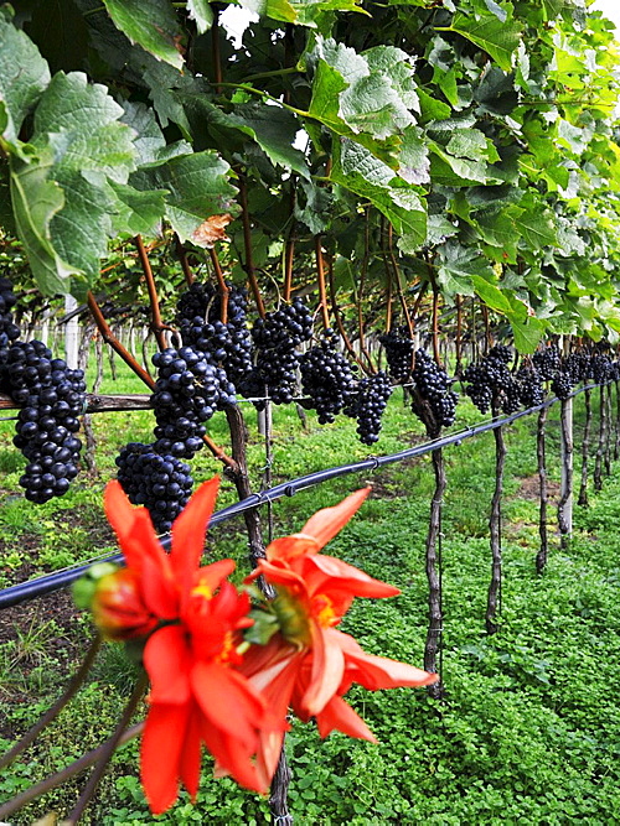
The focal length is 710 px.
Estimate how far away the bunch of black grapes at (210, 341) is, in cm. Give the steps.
Edges: (228, 287), (241, 388)
Actual span ≈ 23.4 cm
Span in pixels = √((241 - 228)² + (388 - 287)²) = 102 px
Distance from the camera = focal length · actual span / span in pixels = 710 · 23.4 / 102 = 162.9 cm
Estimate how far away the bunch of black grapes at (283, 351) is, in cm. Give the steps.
Edges: (284, 303), (284, 404)
Actual span ≈ 27.0 cm
Span in pixels = 404 - 303 = 101 px
Distance from the camera = focal length · actual span / span in pixels = 710 · 27.0 / 101 = 189.8 cm
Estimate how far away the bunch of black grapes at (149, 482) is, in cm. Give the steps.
Edges: (124, 446), (181, 511)
Actual span ≈ 17.4 cm
Span in pixels = √((181 - 124)² + (511 - 446)²) = 86 px
Distance from the camera = focal length · actual span / span in pixels = 710 · 17.4 / 86 = 143.7 cm
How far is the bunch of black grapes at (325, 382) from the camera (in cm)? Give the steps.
Edges: (325, 329), (332, 422)
Actual span ≈ 28.8 cm
Span in pixels = √((332 - 325)² + (422 - 329)²) = 93 px
Distance from the camera = focal length · actual span / span in pixels = 710 · 28.8 / 93 = 219.9 cm
